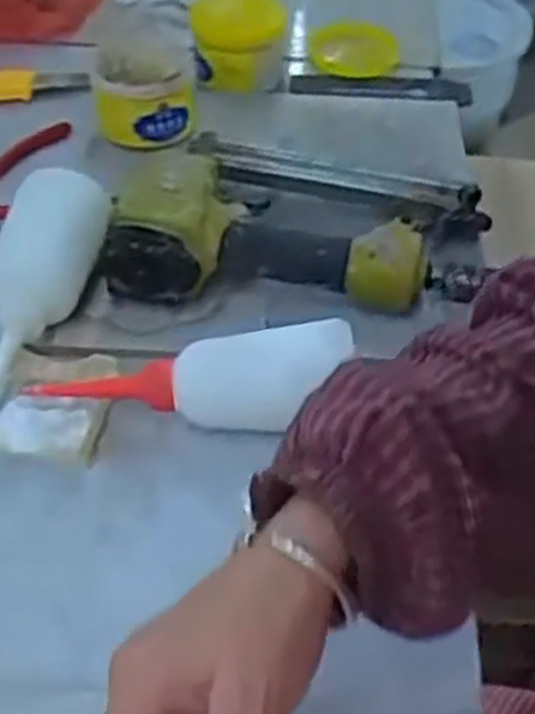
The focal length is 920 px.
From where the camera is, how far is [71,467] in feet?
1.675

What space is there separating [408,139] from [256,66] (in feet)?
0.461

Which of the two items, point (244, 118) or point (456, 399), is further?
point (244, 118)

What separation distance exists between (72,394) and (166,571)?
11.8cm

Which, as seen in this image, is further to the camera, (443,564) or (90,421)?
(90,421)

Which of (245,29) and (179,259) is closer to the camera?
(179,259)

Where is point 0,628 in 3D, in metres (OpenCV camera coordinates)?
(-0.129, 0.131, 0.451)

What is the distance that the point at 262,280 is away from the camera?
58.3 cm

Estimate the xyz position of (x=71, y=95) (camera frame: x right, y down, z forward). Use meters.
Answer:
(-0.166, -0.222, 0.783)

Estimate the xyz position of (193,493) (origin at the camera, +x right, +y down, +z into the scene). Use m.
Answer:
(-0.040, 0.074, 0.502)

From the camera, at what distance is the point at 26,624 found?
45.4cm

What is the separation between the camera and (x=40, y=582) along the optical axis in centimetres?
46.8

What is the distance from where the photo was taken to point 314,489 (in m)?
0.341

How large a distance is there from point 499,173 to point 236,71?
0.855 feet

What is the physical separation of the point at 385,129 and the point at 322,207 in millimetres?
149

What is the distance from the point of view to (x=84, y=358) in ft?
1.810

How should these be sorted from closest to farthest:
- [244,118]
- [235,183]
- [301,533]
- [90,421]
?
[301,533]
[90,421]
[235,183]
[244,118]

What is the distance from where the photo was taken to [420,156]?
0.747m

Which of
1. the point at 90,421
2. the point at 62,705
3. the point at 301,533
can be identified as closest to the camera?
the point at 301,533

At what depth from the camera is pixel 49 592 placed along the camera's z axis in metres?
0.465

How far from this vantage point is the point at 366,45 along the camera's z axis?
864 mm

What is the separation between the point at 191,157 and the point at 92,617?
0.315m

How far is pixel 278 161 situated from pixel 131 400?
0.223 meters
